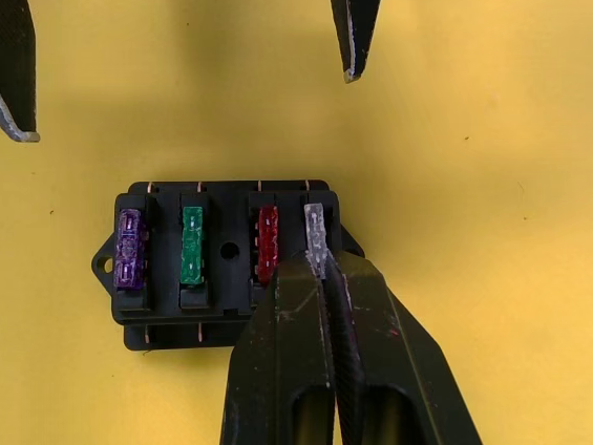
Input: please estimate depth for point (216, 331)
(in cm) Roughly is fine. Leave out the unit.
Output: 12
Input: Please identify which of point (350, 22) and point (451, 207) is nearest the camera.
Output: point (350, 22)
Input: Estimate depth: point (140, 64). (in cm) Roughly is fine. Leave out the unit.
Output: 14
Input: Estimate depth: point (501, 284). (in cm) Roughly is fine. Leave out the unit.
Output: 13
